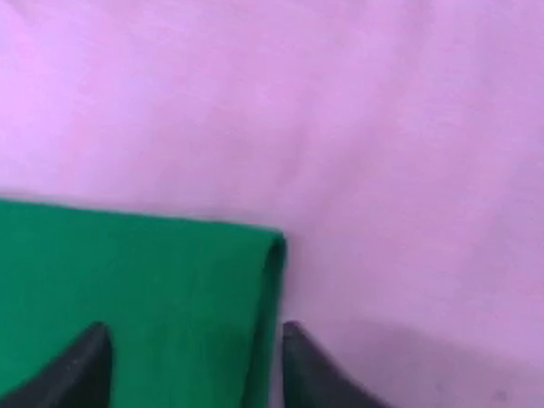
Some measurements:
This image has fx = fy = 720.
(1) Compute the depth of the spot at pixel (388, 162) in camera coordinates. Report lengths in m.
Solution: The spot at pixel (388, 162) is at a depth of 0.215 meters.
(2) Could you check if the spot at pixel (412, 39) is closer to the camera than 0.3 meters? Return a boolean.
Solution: true
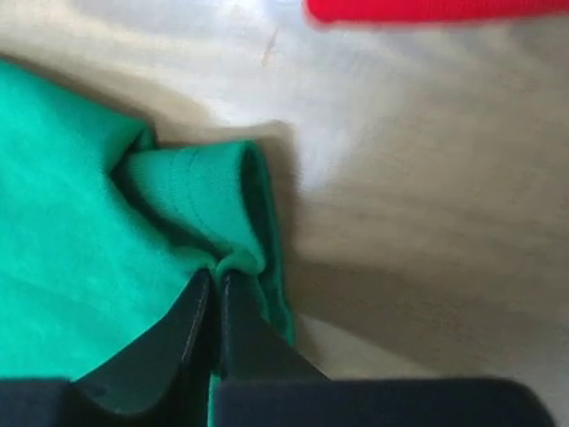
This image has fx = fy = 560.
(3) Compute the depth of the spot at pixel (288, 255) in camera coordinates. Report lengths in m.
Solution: The spot at pixel (288, 255) is at a depth of 0.145 meters.
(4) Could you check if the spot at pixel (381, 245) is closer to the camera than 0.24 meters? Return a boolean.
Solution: true
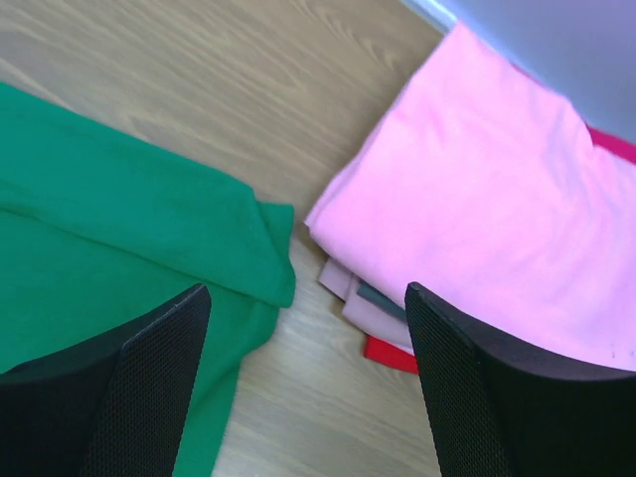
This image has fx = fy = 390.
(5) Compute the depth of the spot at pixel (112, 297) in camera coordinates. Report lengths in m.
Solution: The spot at pixel (112, 297) is at a depth of 0.252 meters.
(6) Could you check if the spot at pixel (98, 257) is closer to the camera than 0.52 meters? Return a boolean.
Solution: true
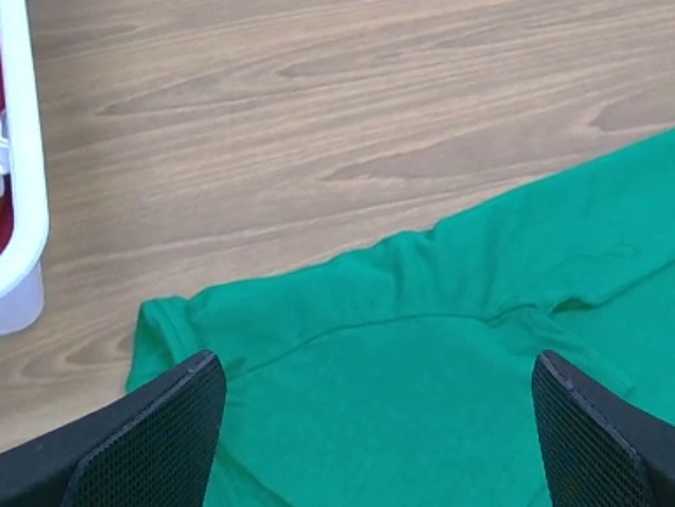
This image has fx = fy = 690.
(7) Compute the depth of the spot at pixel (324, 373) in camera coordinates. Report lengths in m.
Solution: The spot at pixel (324, 373) is at a depth of 0.375 meters.
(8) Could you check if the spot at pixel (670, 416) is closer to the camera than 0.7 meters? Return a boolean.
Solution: true
